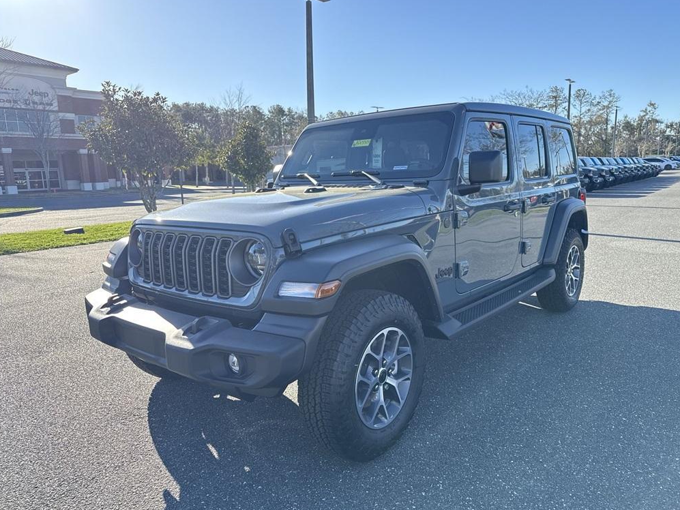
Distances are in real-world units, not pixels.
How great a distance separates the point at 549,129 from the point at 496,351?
231cm

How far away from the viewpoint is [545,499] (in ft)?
7.80

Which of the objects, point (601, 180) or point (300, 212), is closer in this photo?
point (300, 212)

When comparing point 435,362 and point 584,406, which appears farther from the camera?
point 435,362

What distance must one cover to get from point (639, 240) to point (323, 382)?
9.43 metres

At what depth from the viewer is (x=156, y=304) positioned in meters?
3.04

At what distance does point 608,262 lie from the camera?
25.0 feet

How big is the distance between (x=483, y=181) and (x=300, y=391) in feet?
6.07

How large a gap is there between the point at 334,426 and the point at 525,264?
2.77 m

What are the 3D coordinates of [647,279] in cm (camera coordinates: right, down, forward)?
(418, 34, 650)

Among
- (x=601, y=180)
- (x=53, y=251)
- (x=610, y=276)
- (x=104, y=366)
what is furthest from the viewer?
(x=601, y=180)

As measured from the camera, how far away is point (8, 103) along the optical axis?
37992mm

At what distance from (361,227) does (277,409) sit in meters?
1.45

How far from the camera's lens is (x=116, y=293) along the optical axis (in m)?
3.17

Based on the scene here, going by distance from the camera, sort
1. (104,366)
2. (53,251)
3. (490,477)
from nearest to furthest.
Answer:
(490,477), (104,366), (53,251)

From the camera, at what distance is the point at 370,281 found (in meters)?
2.95

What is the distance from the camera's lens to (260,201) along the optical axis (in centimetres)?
302

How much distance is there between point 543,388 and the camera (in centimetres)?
351

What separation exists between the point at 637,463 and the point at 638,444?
0.68ft

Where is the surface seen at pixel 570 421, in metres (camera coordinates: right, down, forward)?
(1.48, 1.07, 3.08)

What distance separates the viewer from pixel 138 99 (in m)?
12.2

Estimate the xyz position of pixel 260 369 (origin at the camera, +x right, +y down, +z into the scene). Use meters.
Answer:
(-0.37, 0.53, 2.23)

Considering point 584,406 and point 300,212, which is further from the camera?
point 584,406
